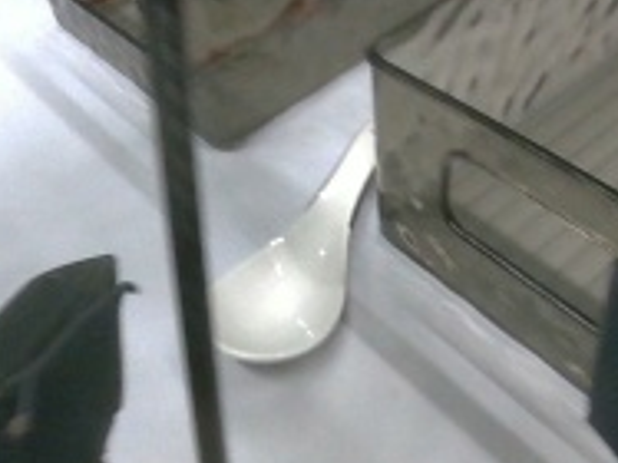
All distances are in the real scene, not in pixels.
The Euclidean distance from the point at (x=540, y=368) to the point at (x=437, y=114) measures 8.5cm.
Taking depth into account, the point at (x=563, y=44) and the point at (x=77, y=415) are 25.4cm apart.
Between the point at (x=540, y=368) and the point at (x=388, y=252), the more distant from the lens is the point at (x=388, y=252).
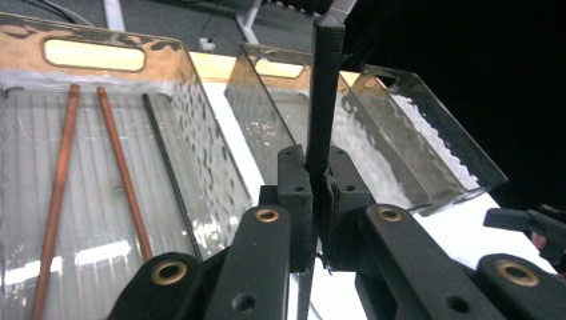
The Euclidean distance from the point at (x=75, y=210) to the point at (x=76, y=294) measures 6.6cm.
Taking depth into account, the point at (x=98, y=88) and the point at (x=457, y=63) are 130.6cm apart.
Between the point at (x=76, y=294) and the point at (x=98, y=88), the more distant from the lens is the point at (x=98, y=88).
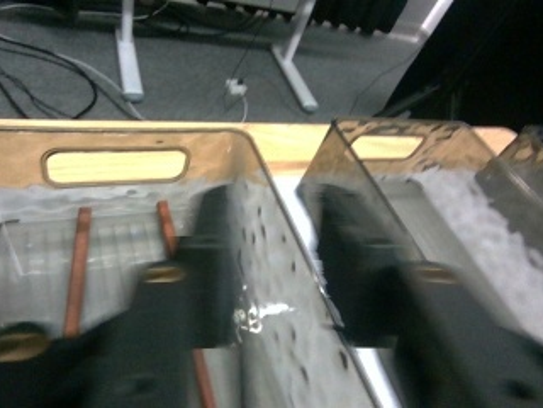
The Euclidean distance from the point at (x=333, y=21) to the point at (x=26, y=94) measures 175.6cm.
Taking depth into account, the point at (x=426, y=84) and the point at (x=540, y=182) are 125.0cm apart.
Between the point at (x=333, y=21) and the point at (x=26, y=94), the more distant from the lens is the point at (x=333, y=21).
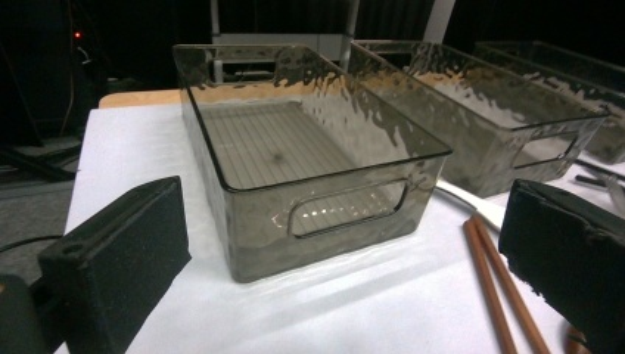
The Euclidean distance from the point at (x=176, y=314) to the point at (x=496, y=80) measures 43.9cm.
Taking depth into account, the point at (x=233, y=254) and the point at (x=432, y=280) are 13.6cm apart.
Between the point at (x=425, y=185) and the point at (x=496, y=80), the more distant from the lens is the point at (x=496, y=80).
